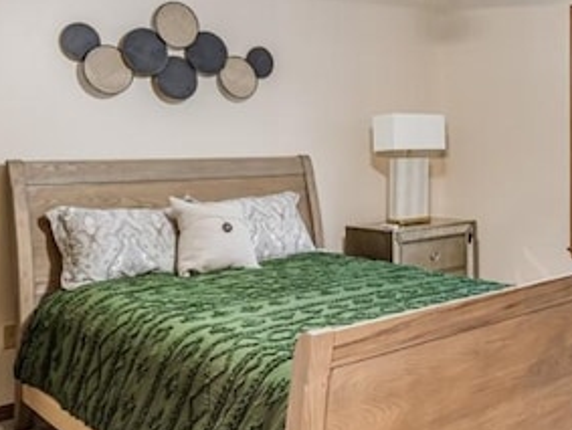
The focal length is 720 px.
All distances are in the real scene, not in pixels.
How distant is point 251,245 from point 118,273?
2.16ft

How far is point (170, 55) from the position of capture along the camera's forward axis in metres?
4.16

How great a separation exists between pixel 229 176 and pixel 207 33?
849mm

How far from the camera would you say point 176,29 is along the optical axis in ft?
13.5

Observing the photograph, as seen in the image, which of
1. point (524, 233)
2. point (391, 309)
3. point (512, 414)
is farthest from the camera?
point (524, 233)

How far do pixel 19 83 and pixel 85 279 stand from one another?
108 centimetres

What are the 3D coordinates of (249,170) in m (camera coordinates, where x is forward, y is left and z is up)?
(4.39, 0.20, 0.27)

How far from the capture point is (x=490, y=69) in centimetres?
494

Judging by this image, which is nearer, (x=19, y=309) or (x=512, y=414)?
(x=512, y=414)

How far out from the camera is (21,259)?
3.56 meters

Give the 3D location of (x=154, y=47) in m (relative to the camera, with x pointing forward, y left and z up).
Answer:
(4.05, 0.71, 0.93)

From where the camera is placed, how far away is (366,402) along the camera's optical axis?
1.84m

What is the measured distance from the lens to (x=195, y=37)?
13.8 ft

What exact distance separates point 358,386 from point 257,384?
343 millimetres

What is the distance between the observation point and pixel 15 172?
3.67m

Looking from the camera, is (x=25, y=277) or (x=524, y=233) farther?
(x=524, y=233)

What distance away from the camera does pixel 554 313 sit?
2.31m

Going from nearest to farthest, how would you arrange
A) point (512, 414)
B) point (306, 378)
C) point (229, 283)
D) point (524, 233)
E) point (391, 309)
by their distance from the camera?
point (306, 378) < point (512, 414) < point (391, 309) < point (229, 283) < point (524, 233)

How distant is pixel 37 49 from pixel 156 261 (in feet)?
4.12

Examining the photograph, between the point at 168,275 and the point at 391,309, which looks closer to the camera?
the point at 391,309

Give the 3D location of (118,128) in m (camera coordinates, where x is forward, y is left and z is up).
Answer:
(4.07, 0.89, 0.48)

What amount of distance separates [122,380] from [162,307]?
30 centimetres

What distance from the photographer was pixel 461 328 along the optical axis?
2.03 m
